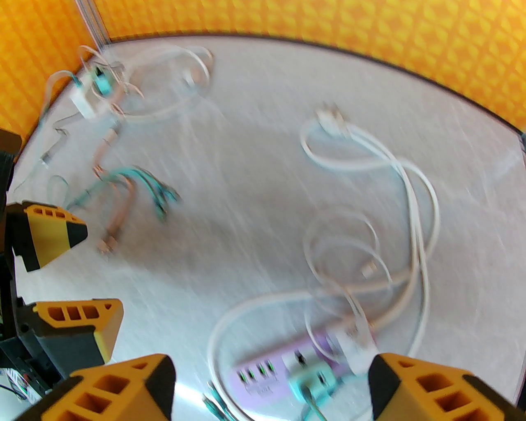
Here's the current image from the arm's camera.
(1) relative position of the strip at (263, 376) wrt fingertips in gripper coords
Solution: 0.2 inches to the left, 6.5 inches down and 3.8 inches forward, relative to the hand.
